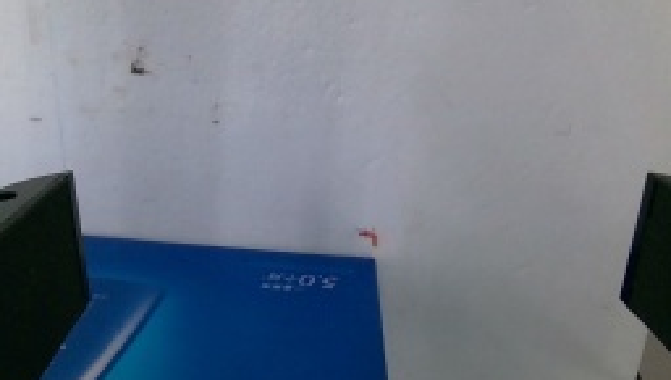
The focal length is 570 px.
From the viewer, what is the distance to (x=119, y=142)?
10.52 inches

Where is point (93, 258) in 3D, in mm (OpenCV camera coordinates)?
(-114, 32, 261)

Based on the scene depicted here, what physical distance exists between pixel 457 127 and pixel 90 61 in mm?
171

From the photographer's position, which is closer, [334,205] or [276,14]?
[276,14]

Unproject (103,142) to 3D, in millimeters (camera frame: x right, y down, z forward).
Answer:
(-112, -23, 267)

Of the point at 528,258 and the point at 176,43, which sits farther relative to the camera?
the point at 528,258

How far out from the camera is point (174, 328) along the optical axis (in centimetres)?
21.5

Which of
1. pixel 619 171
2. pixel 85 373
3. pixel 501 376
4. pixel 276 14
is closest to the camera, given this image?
pixel 85 373

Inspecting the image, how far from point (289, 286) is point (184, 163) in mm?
79

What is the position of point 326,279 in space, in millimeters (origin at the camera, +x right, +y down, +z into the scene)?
(-5, 40, 259)

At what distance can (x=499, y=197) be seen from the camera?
27.5cm

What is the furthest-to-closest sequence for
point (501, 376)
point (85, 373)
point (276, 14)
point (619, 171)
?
point (501, 376) > point (619, 171) > point (276, 14) > point (85, 373)

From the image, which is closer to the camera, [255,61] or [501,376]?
[255,61]

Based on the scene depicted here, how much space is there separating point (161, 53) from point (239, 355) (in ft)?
0.454

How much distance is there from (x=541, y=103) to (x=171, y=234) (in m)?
0.186

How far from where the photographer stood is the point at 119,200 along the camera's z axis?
10.90 inches

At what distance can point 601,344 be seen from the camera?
11.82 inches

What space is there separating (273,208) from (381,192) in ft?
0.172

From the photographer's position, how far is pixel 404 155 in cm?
26.8

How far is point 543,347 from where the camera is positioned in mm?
301

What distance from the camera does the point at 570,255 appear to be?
11.19 inches

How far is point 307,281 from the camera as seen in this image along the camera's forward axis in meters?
0.256

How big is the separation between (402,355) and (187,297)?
0.410 feet
